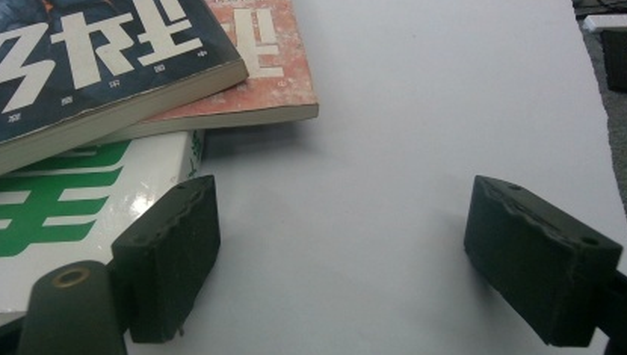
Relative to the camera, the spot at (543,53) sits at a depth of 151 millimetres.
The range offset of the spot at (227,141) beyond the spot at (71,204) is 34 millimetres.
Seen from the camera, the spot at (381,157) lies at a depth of 121 millimetres.
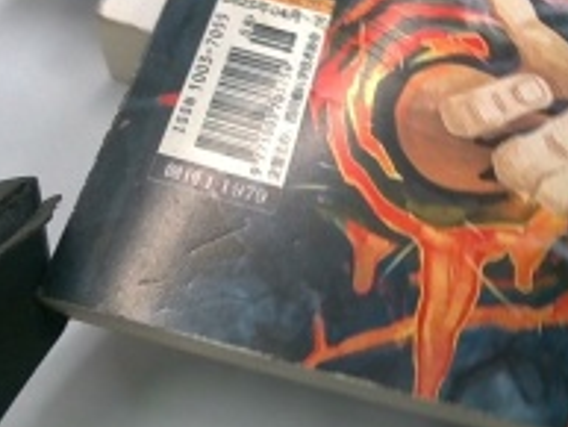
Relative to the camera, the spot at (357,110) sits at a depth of 94 millimetres.
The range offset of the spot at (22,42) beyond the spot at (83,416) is 36 millimetres.
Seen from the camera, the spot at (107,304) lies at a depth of 82 millimetres.
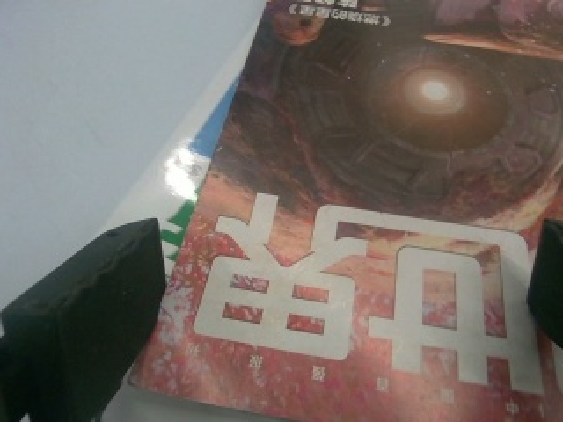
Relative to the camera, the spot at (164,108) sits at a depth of 156 millimetres.
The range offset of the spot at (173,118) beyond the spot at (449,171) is 49 millimetres.
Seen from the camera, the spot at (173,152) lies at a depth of 143 millimetres.
